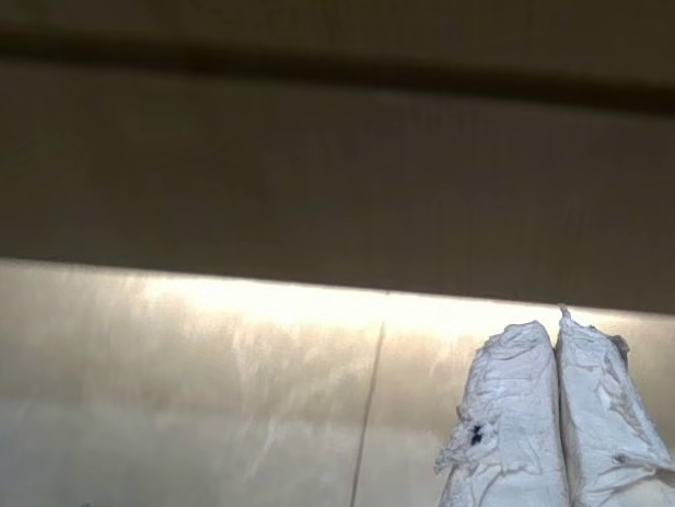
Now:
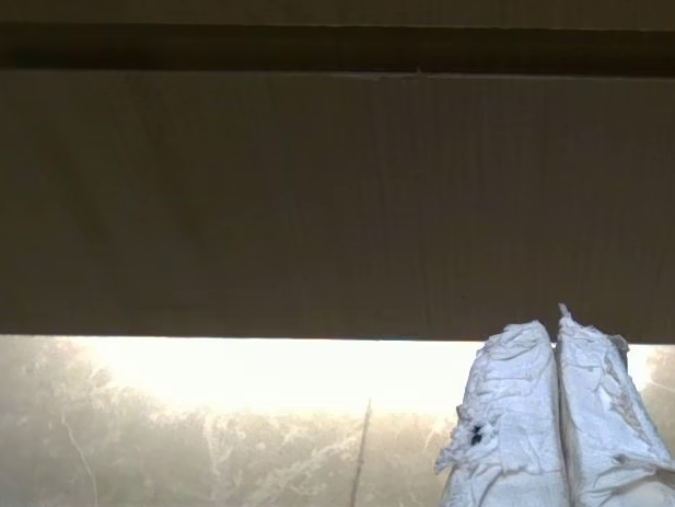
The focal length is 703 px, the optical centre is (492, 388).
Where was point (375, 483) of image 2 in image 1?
[386, 404]
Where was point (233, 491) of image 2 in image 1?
[261, 403]
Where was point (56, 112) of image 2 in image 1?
[117, 105]
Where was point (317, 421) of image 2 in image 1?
[335, 341]
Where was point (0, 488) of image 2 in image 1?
[55, 387]
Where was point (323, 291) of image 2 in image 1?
[348, 255]
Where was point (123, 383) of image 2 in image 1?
[157, 291]
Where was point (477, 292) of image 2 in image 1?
[485, 266]
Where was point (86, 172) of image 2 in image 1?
[142, 152]
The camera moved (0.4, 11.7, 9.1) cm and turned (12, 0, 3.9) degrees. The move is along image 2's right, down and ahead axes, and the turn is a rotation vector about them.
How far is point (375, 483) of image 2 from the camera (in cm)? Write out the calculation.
In image 1: (386, 404)
Lens distortion: small
Without the rotation = (386, 404) rotated by (-12, 0, -3.9) degrees = (389, 562)
Disparity in y = 562 − 483 = 79 px
Pixels from centre = 562 − 388 = 174 px
Depth = (focal length × move down − pixels from centre × move ahead) ÷ disparity = (703 × 11.7 − 174 × 9.1) ÷ 79 = (8225.1 − 1583.4) ÷ 79 = 6641.7 ÷ 79 = 84.1 cm
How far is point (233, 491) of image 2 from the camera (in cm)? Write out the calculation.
In image 1: (261, 403)
Lens distortion: small
Without the rotation = (261, 403) rotated by (-12, 0, -3.9) degrees = (261, 569)
Disparity in y = 569 − 491 = 78 px
Pixels from centre = 569 − 388 = 181 px
Depth = (focal length × move down − pixels from centre × move ahead) ÷ disparity = (703 × 11.7 − 181 × 9.1) ÷ 78 = (8225.1 − 1647.1) ÷ 78 = 6578 ÷ 78 = 84.3 cm
